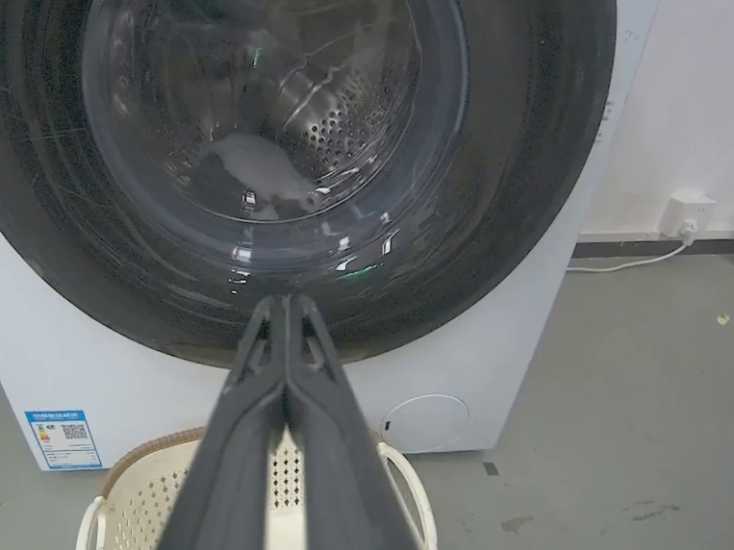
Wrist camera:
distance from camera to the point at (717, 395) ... 86 centimeters.
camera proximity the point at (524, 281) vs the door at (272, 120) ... The door at (272, 120).
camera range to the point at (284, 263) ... 46 centimeters.
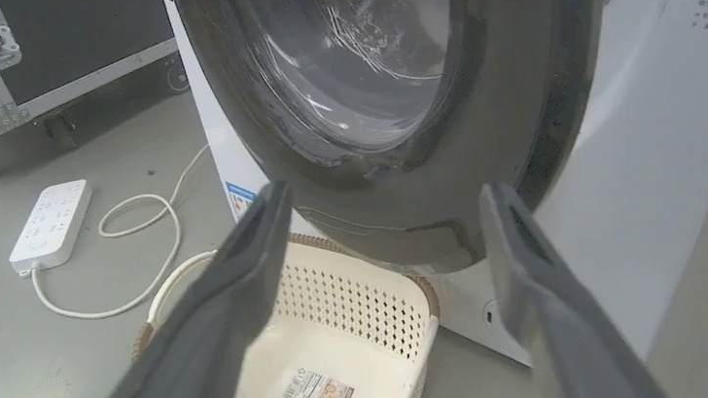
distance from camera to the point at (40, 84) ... 106 centimeters.
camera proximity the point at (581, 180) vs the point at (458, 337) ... The point at (581, 180).
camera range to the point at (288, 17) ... 51 centimeters.
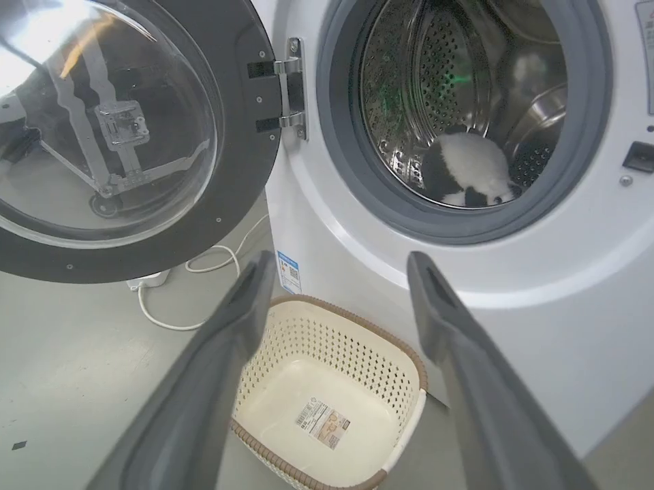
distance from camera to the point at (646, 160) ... 25 centimeters.
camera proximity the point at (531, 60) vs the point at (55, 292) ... The point at (531, 60).
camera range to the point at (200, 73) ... 38 centimeters.
